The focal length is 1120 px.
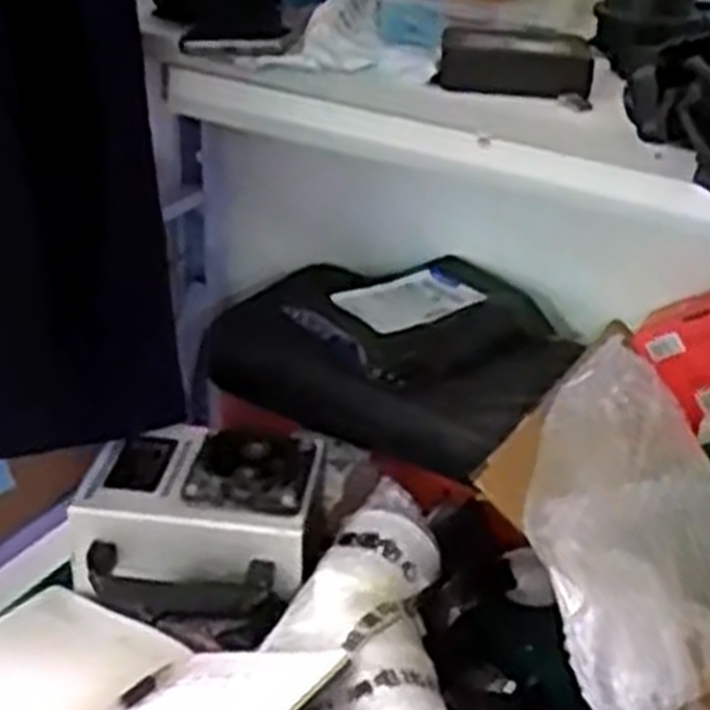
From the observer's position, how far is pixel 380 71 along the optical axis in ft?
2.251

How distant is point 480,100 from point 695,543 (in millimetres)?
323

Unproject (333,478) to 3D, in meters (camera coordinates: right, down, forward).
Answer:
(-0.017, 0.104, 0.951)

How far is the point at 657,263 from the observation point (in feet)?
4.387

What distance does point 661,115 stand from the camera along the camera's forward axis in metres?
0.576

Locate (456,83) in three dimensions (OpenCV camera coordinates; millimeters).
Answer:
(63, -170, 696)

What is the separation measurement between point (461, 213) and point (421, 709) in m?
0.707

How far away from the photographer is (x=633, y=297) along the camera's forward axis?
1.351 m

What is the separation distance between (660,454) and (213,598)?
34.4cm

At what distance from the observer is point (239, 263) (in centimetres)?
123.5

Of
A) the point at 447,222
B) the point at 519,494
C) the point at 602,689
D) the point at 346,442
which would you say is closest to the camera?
the point at 602,689

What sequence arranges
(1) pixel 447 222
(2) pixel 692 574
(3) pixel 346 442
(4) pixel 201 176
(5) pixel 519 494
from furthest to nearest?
(1) pixel 447 222, (4) pixel 201 176, (3) pixel 346 442, (5) pixel 519 494, (2) pixel 692 574

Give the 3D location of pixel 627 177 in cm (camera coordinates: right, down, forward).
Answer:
(15.9, -10.3, 64.7)

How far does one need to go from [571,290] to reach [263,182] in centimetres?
41.3

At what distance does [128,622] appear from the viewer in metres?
0.844

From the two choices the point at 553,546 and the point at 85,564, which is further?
the point at 85,564

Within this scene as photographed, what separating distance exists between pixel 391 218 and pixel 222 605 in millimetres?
571

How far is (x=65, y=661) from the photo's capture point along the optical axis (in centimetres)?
79.4

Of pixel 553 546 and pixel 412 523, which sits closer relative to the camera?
pixel 553 546

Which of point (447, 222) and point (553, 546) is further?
point (447, 222)

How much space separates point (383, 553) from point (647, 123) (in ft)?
1.217

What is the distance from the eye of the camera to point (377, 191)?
1.247 m

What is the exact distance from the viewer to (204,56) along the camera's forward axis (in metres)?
0.742
